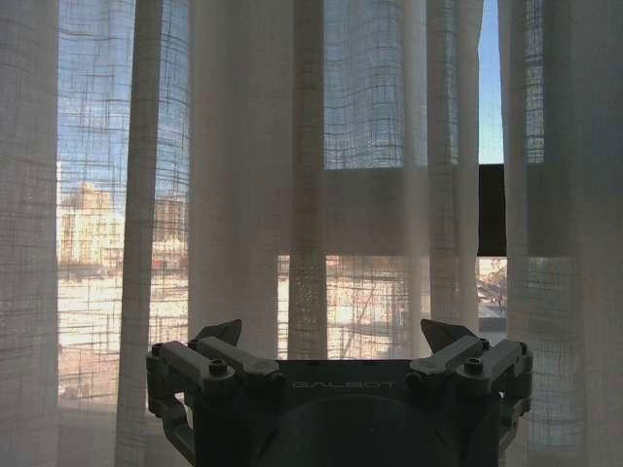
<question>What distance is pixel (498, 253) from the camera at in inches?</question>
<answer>22.0</answer>
